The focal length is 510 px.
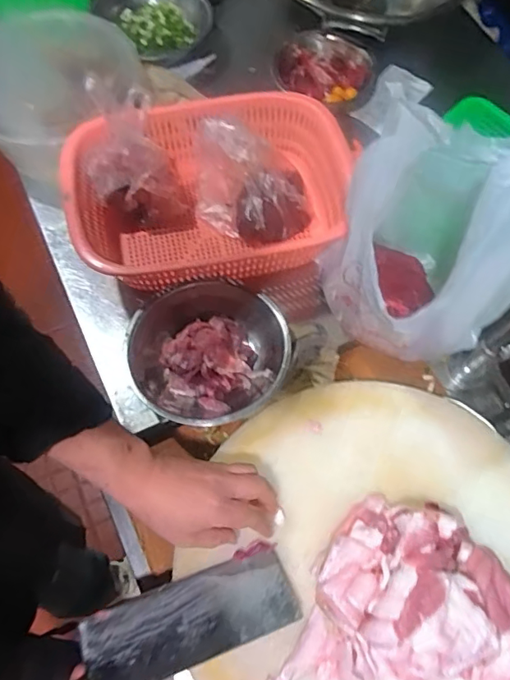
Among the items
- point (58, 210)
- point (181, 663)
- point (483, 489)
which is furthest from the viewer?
point (58, 210)

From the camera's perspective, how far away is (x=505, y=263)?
0.499 metres

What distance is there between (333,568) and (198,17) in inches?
34.23

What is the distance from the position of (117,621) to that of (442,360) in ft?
1.719

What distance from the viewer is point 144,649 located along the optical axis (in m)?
0.448

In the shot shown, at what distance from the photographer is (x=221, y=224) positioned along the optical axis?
71.8 cm

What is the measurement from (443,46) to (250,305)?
0.593 m

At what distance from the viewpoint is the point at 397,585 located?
45.2 cm

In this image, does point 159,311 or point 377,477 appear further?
point 159,311

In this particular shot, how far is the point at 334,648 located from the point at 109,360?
0.416m

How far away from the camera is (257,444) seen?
22.44 inches

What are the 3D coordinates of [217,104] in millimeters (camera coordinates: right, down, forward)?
(-48, -302, 708)

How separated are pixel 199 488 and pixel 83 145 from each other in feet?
1.506

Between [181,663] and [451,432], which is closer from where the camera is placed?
[181,663]

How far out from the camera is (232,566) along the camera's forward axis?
49.9 cm

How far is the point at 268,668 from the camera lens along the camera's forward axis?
0.461 meters

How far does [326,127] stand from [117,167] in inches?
11.16

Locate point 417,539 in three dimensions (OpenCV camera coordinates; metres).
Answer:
(0.158, 0.196, 0.468)

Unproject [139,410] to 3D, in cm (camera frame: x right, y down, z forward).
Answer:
(-13.7, 8.8, 59.9)

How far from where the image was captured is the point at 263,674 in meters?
0.457

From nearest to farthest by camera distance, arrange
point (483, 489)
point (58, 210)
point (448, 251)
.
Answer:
point (483, 489)
point (448, 251)
point (58, 210)

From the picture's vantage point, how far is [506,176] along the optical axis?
0.406 m

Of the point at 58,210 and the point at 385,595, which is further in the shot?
the point at 58,210
